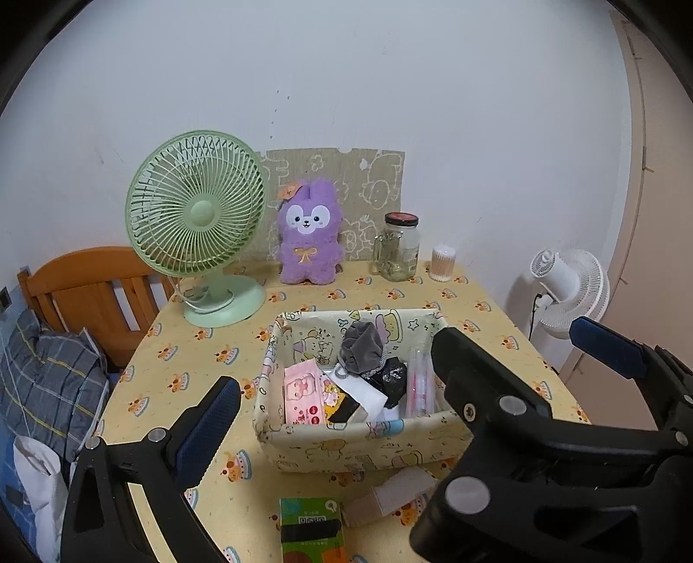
> in camera coordinates (x right, y forward, z up), what is the position of the pink wipes pack? use m.
(-0.043, 0.236, -0.100)
> How is the purple plush bunny positioned relative to the camera? Give its x, y, z in m, where the axes are x right, y forward, z up.
(-0.082, 0.520, 0.168)
> Tell me the x, y and z of the green desk fan as seen from the camera, in m, with x right, y forward, z up.
(-0.198, 0.283, 0.137)
